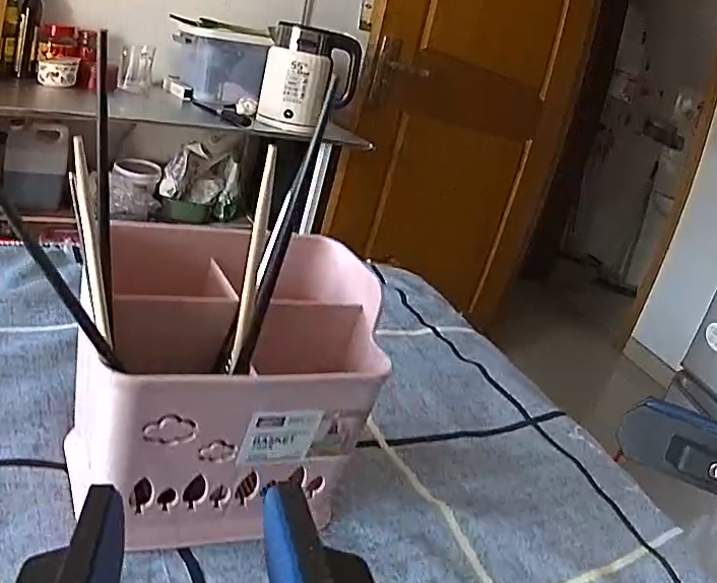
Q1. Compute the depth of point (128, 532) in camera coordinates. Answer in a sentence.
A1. The distance from the camera to point (128, 532) is 11.1 inches.

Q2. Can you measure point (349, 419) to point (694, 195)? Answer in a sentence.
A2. In the real scene, point (349, 419) and point (694, 195) are separated by 114.2 inches, point to point.

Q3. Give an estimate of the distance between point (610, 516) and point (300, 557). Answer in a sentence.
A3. In the real scene, point (610, 516) and point (300, 557) are separated by 16.7 inches, point to point.

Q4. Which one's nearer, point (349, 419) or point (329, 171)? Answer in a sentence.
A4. Of point (349, 419) and point (329, 171), the one in front from the camera's view is point (349, 419).

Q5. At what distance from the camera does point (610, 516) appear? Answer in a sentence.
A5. The distance from the camera to point (610, 516) is 17.3 inches.

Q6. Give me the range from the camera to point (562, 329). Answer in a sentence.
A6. The distance between the lens and point (562, 329) is 116.5 inches.

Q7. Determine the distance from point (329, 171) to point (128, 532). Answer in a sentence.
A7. Going straight from point (329, 171) to point (128, 532) covers 54.0 inches.

